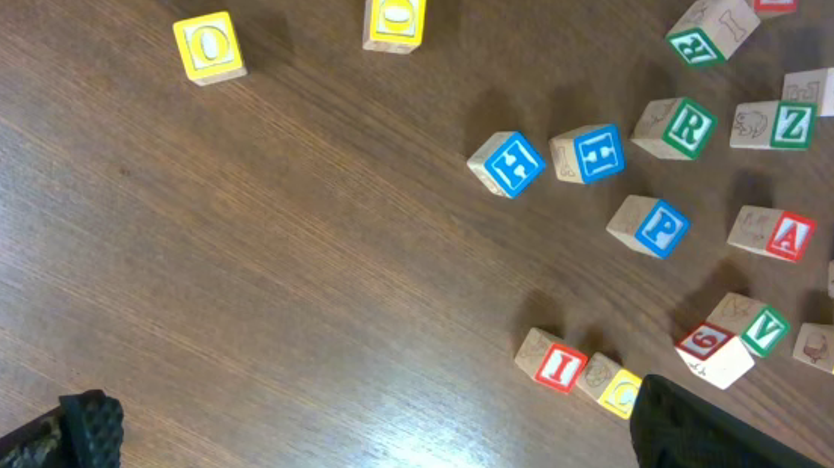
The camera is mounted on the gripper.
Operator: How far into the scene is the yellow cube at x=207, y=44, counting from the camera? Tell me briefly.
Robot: Relative to the camera, the yellow cube at x=207, y=44 sits at a depth of 26.3 cm.
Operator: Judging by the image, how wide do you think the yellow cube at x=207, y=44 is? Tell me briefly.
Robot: The real-world width of the yellow cube at x=207, y=44 is close to 3.1 cm.
